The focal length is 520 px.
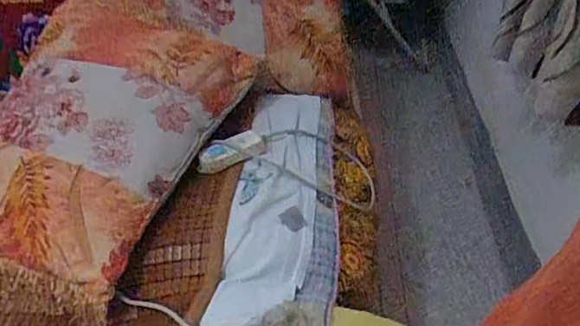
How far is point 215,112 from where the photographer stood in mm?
993

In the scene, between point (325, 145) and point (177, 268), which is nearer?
point (177, 268)

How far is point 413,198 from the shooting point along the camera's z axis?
1140mm

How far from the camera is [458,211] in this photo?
1.15 meters

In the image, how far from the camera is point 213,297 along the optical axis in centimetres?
80.2

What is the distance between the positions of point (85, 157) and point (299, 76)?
0.52 meters

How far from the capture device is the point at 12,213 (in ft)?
2.88

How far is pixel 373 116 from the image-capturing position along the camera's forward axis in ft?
4.16

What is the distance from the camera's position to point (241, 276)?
829 mm

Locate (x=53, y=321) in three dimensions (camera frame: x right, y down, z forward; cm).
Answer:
(-39.3, 26.2, 86.7)

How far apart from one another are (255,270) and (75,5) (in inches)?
27.38

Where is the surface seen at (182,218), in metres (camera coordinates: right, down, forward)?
(-0.187, 0.095, 0.907)

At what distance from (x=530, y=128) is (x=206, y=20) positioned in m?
0.67

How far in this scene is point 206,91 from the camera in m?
0.95

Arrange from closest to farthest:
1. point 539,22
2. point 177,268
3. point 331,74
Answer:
point 177,268 < point 539,22 < point 331,74

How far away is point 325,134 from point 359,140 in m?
0.11

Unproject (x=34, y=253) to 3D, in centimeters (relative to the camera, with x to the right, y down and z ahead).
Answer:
(-40.9, 14.5, 83.5)

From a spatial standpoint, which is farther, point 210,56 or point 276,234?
point 210,56

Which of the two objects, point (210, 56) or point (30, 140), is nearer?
point (30, 140)

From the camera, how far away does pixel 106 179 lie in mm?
855

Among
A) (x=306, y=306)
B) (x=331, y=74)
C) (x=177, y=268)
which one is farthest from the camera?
(x=331, y=74)

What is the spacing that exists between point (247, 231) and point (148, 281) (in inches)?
6.99

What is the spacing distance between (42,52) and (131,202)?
41.8 cm
